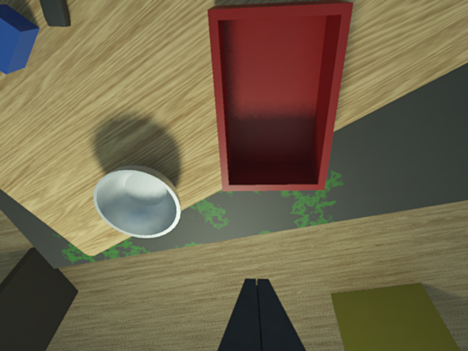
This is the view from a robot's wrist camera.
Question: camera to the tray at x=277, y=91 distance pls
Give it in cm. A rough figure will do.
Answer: Approx. 25 cm

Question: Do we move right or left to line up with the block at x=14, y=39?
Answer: Left

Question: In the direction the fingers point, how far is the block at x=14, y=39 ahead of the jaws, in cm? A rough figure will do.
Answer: Approx. 16 cm

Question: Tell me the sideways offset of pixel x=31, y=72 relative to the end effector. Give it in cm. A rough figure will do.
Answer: 19 cm left

